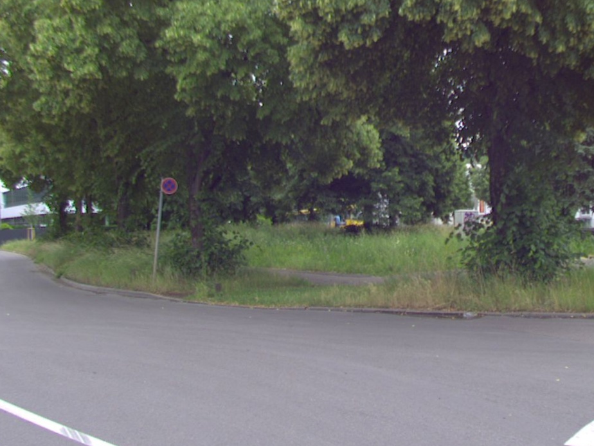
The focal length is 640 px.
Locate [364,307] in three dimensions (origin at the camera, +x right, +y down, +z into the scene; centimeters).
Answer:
(132, 159, 1236)

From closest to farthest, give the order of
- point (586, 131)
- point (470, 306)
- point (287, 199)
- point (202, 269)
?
point (470, 306) < point (586, 131) < point (202, 269) < point (287, 199)

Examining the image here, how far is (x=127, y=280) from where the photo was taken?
18719mm

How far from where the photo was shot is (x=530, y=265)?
12.4 m

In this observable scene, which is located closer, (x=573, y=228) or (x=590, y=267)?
(x=590, y=267)

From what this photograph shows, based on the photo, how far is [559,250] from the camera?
42.8ft

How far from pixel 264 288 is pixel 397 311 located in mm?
6453

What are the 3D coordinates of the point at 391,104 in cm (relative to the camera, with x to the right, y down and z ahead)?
(240, -292, 1618)

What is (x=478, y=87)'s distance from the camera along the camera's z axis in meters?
13.7

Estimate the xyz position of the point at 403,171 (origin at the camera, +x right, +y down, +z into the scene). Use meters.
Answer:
(5.41, -2.51, 32.08)

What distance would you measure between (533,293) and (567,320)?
3.79ft

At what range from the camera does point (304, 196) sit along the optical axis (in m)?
34.6

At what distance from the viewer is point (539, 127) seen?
12.6 meters

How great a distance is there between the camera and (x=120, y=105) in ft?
71.1

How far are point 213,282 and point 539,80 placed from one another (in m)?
9.72

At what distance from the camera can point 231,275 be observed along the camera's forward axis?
62.3ft

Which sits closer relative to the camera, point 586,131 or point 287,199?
point 586,131

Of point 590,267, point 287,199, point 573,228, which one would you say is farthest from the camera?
point 287,199

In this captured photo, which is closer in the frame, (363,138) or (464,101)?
(464,101)

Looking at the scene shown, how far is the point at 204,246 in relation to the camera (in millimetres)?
18632

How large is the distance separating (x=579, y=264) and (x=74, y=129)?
73.1 feet

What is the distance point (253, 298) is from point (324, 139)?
30.1 ft

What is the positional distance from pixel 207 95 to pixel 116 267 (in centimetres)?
730
